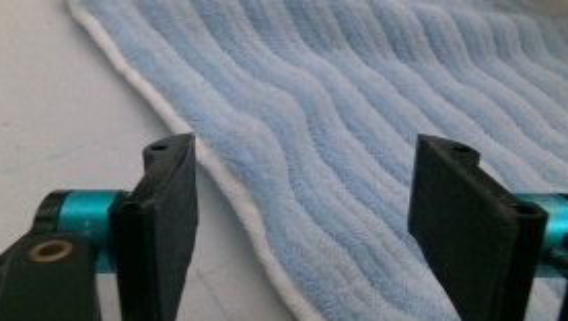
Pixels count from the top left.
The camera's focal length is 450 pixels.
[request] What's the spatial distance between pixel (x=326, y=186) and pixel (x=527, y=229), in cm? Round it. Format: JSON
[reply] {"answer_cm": 8}
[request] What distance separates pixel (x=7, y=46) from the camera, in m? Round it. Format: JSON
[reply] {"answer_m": 0.16}
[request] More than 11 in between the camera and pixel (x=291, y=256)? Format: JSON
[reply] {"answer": false}
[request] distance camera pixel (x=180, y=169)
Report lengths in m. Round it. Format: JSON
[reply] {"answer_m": 0.08}
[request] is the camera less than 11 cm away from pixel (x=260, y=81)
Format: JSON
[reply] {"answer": false}
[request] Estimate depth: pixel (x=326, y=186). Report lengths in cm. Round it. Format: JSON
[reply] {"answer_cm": 15}
